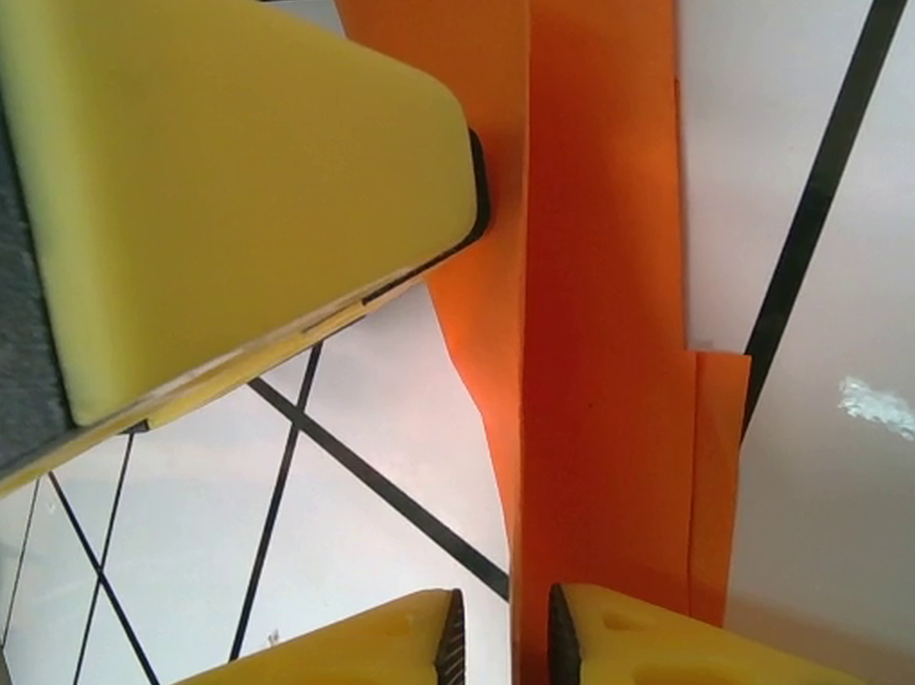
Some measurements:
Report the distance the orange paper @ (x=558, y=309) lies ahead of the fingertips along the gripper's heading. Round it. approx. 3 centimeters
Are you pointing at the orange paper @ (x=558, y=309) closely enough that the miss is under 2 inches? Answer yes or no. yes
